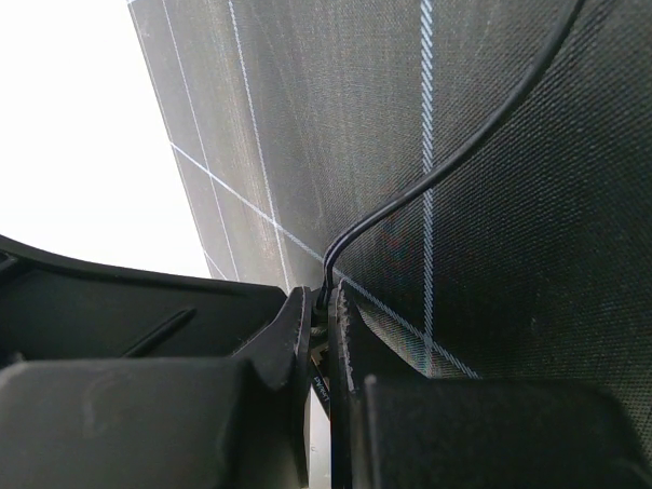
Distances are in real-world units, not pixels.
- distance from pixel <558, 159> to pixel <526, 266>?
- 2.2cm
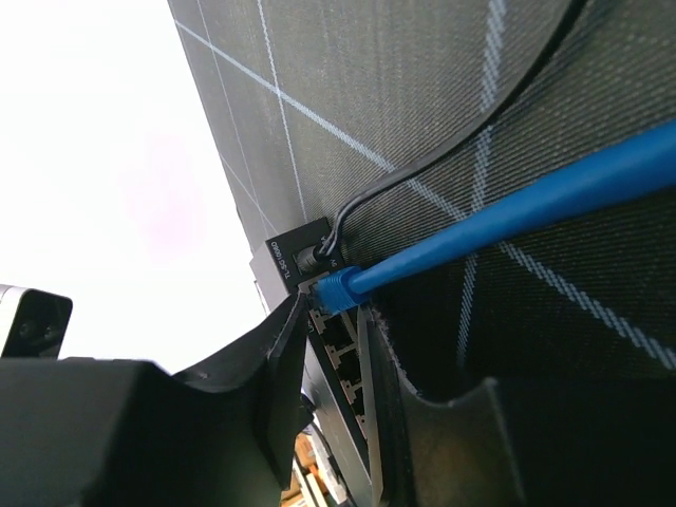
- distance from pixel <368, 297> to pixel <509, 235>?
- 6.8cm
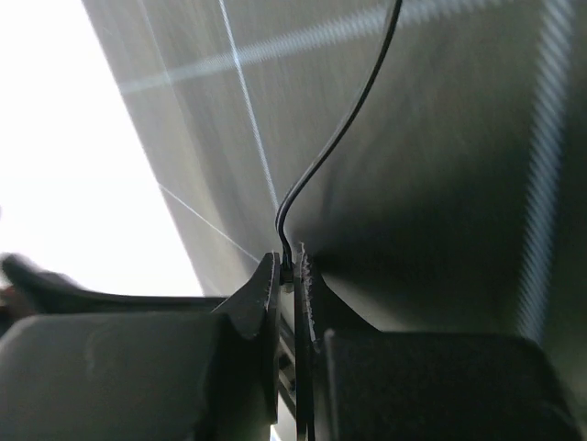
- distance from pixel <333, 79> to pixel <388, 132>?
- 2.1cm
